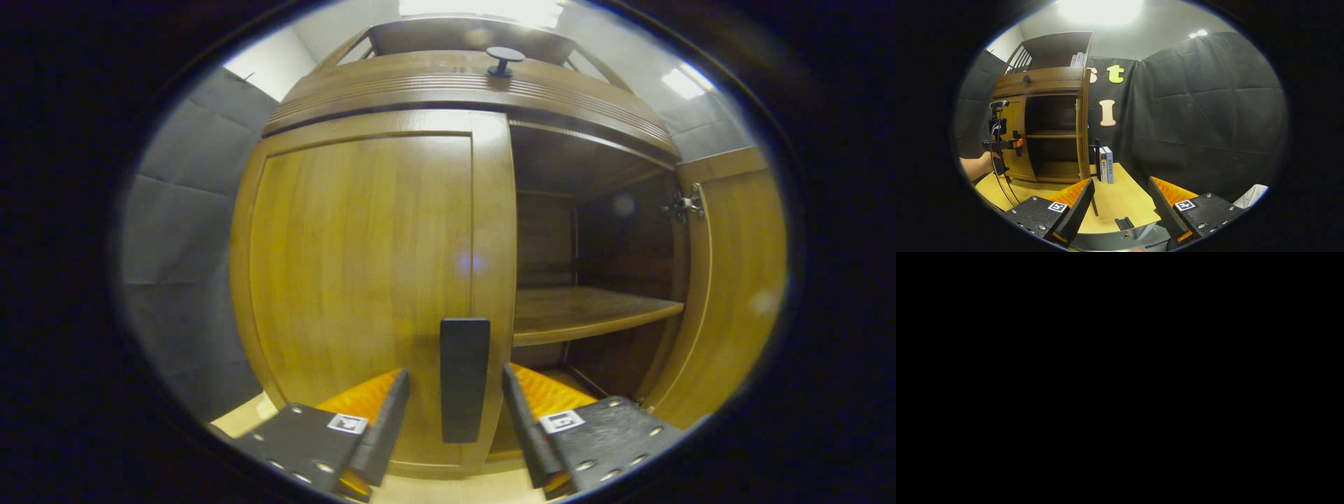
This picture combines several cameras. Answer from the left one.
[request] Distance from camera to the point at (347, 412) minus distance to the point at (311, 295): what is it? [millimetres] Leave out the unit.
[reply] -67
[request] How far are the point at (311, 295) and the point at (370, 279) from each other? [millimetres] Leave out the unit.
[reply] 49
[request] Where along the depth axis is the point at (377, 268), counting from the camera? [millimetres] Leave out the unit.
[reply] 135
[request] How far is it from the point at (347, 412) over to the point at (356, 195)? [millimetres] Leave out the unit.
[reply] 141
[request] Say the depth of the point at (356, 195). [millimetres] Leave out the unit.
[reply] 134
